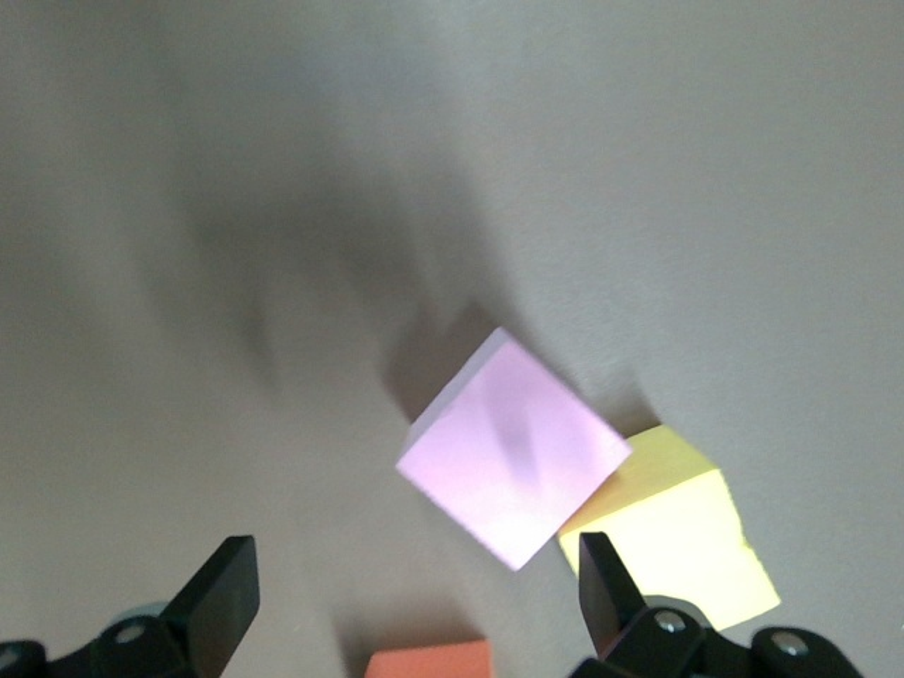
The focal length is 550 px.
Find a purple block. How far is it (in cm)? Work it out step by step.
Pixel: (506, 451)
Edges: (450, 514), (566, 387)
Apparent span = sqrt((566 - 450)^2 + (514 - 387)^2) = 172 px
Physical span ≈ 6.2 cm
Depth = focal length * physical span / apparent span = 550 * 6.2 / 172 = 19.8 cm
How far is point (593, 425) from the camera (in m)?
0.193
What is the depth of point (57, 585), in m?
0.269
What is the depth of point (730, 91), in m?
0.230
